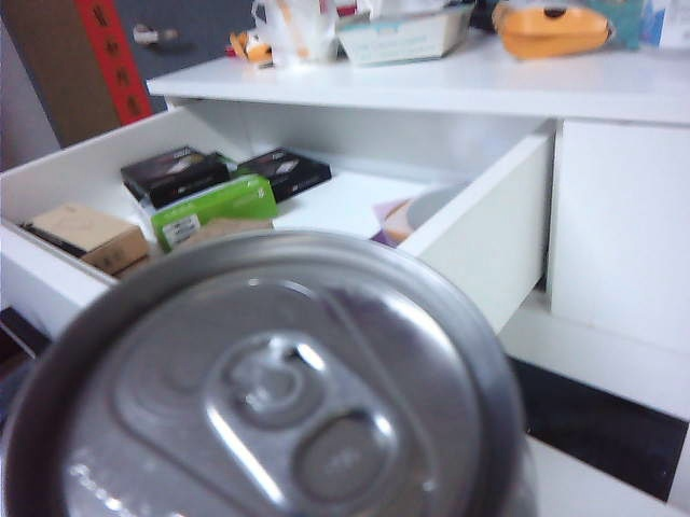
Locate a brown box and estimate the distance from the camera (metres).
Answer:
(87,235), 0.489 metres

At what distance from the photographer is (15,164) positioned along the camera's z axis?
74.00 inches

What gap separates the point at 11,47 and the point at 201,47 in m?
0.97

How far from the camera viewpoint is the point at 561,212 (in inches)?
16.20

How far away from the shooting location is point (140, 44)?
137.5 cm

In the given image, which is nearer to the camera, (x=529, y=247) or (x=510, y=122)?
(x=529, y=247)

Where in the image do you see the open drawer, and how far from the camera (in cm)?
[485, 231], 35.8 cm

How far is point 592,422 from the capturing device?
0.51 meters

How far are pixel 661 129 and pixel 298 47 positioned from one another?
16.08 inches

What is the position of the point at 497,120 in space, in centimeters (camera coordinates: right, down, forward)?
(14.9, -14.0, 50.1)

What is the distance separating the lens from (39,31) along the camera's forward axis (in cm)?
172.3

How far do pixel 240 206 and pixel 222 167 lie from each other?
6.0cm

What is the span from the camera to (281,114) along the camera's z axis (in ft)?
2.35

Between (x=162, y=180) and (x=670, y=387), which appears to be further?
(x=162, y=180)

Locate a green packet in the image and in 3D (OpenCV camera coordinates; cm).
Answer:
[215,210], at (-15.7, -5.3, 56.5)

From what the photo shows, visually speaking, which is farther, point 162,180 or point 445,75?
point 162,180

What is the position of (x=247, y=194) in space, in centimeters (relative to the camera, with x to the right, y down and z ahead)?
(-12.3, -7.4, 58.1)

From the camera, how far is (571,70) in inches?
16.09

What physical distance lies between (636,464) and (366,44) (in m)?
0.52

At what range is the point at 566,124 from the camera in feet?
1.23
